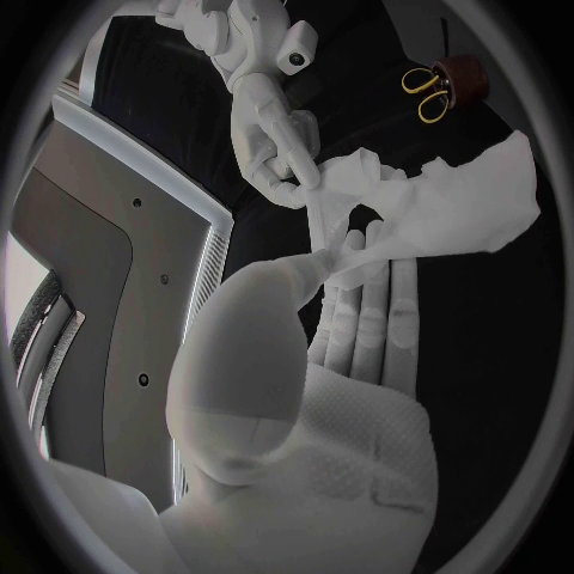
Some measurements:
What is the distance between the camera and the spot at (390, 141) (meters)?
It's roughly 0.611 meters from the lens.
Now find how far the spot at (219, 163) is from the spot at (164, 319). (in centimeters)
It's about 108.8 centimeters.
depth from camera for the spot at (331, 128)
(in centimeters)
Estimated at 87.3 centimeters.
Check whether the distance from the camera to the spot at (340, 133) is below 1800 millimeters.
Yes
